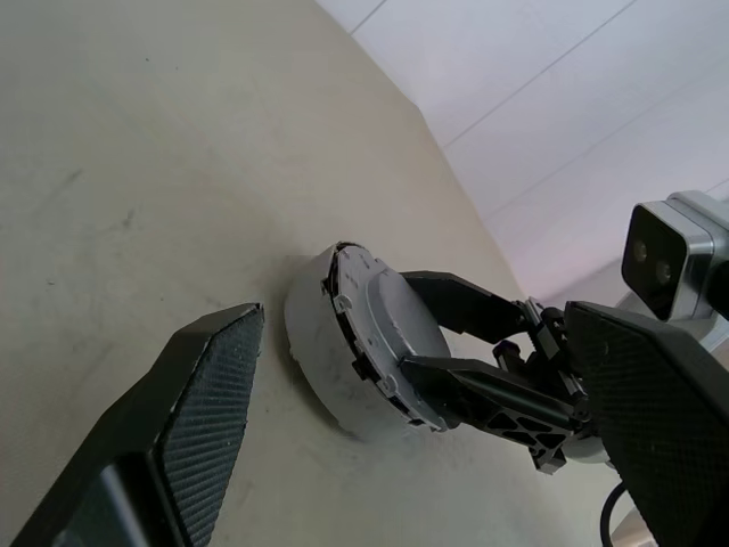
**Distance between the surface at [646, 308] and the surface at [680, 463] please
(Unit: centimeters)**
About 16.1 centimeters.

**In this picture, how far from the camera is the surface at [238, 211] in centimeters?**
About 22.6 centimeters.

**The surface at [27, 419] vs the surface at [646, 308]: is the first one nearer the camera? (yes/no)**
Yes.

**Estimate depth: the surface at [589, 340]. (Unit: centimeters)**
About 9.3 centimeters.

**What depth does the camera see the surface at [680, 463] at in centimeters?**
About 6.6 centimeters.

